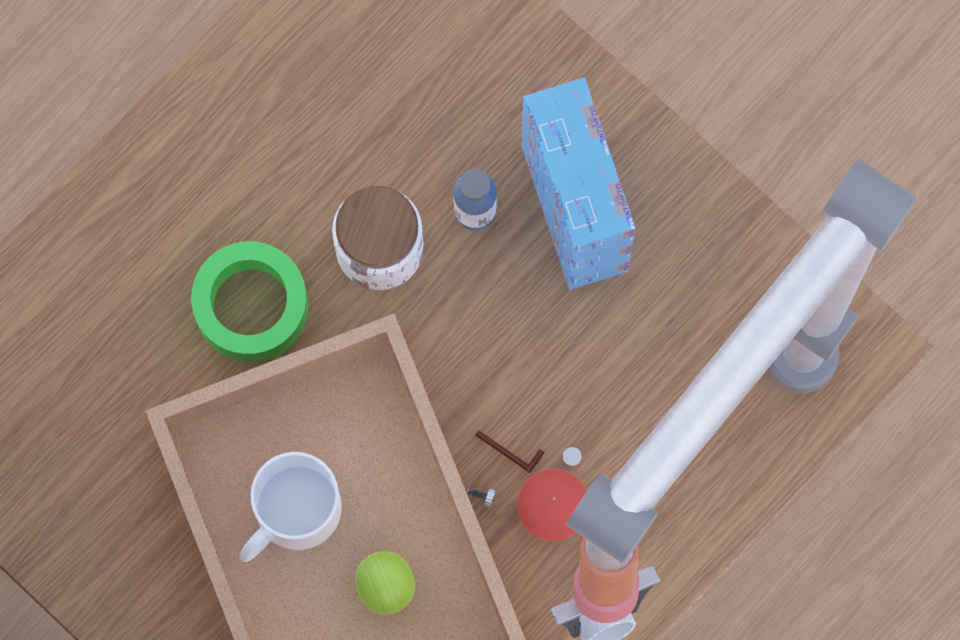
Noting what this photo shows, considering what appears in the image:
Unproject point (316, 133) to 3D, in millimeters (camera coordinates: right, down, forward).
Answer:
(-164, -187, 4014)

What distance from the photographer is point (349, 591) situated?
12.870 feet

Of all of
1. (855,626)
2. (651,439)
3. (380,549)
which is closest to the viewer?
(651,439)

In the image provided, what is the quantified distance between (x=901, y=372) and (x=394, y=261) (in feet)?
1.706

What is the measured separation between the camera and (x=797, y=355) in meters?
3.857

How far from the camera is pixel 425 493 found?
3.941 m

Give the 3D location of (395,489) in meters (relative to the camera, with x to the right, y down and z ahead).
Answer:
(-0.083, 0.167, 3.942)

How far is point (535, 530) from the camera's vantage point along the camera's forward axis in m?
3.890

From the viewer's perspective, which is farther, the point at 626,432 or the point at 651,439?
the point at 626,432

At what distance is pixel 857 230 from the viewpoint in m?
3.319

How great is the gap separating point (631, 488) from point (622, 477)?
14 millimetres

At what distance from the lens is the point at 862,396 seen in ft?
12.997

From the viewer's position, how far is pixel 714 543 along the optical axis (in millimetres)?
3934

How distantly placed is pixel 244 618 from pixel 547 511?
1.043ft

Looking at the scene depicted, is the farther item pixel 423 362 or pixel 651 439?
pixel 423 362

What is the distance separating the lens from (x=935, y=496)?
192.91 inches

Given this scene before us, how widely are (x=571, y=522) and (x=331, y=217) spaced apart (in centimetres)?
68.8
